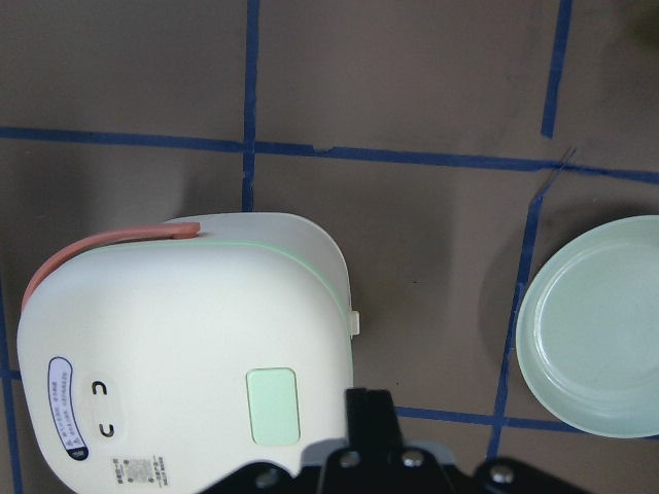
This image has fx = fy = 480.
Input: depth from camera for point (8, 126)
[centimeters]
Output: 41.3 centimeters.
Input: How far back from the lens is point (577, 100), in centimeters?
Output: 37.8 centimeters.
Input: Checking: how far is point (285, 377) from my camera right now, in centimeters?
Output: 24.9 centimeters.
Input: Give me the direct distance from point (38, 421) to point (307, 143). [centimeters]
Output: 26.9 centimeters.
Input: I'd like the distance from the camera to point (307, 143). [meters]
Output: 0.400 meters.
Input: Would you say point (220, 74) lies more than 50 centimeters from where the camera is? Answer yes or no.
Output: No.
